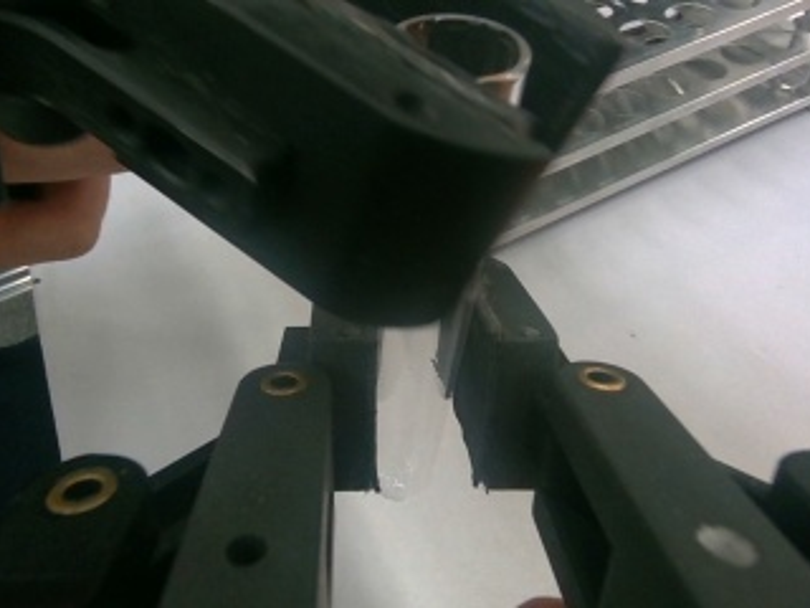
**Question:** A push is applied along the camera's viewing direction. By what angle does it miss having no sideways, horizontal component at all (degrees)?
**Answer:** ~38 degrees

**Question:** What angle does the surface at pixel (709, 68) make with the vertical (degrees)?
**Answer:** ~62 degrees

